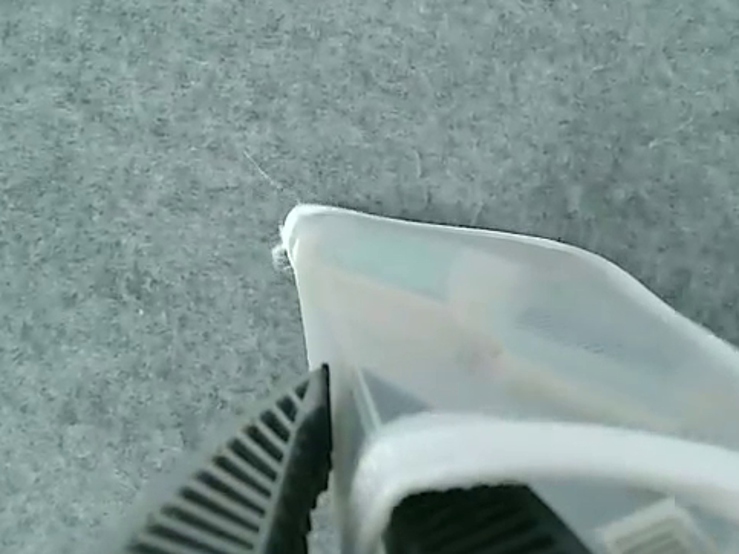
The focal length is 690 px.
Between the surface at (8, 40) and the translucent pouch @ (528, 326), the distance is 10.8 inches.
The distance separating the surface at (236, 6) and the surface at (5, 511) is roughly 9.8 inches.
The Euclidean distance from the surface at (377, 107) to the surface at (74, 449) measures 8.0 inches.
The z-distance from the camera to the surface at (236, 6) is 13.5 inches.
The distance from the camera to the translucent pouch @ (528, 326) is 11.7 inches.
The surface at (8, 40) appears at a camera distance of 13.3 inches.
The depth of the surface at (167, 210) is 12.7 inches.
